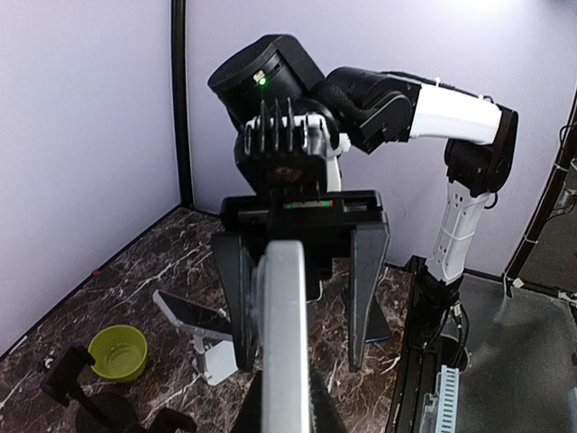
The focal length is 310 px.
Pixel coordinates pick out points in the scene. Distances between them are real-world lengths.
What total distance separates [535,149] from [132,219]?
1.044 meters

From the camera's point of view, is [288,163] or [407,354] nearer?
[288,163]

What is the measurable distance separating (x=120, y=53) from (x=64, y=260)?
50.2 centimetres

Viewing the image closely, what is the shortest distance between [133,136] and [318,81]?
65.6cm

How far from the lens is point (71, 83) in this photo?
1.644ft

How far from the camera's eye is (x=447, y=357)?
0.519 m

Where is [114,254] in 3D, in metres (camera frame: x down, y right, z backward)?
(0.096, -0.435, -0.727)

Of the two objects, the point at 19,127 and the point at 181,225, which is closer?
the point at 19,127

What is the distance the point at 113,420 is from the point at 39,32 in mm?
699

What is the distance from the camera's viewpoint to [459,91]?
11.65 inches

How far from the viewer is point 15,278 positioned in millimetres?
469

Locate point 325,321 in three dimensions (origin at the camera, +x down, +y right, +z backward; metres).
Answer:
(0.211, 0.091, -0.604)

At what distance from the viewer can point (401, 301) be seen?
65.4cm

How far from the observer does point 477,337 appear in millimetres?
553

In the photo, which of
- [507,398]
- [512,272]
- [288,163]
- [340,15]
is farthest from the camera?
[512,272]

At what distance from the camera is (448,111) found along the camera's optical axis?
27.1 centimetres

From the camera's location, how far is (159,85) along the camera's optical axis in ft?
2.468

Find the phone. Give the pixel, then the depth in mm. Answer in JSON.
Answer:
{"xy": [285, 334], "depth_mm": 56}
